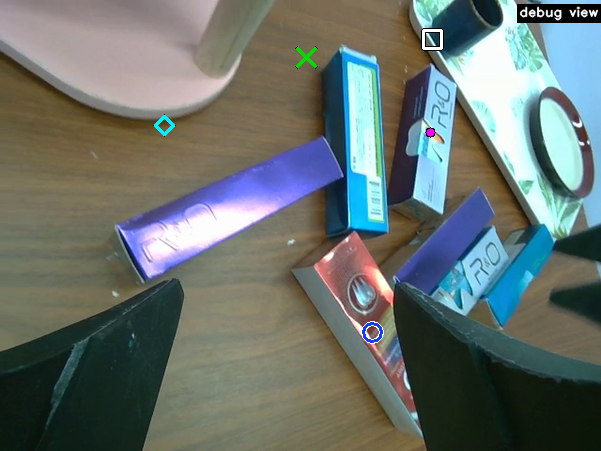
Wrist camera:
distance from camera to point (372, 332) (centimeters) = 32
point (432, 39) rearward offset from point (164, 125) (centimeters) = 20
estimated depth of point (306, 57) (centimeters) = 39
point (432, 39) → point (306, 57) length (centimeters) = 21
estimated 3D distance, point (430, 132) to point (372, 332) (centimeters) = 24
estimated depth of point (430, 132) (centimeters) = 42
